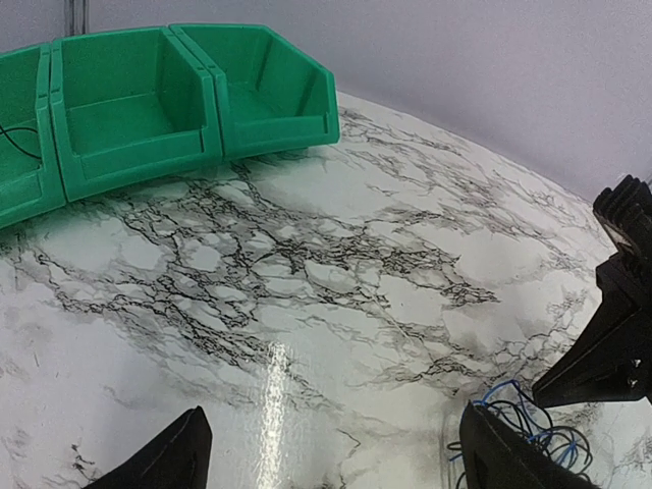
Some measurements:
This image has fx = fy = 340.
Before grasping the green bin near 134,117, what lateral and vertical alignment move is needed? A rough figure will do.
left 8 in / up 3 in

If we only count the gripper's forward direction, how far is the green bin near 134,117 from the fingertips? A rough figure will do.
about 10 in

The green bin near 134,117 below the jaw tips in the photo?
no

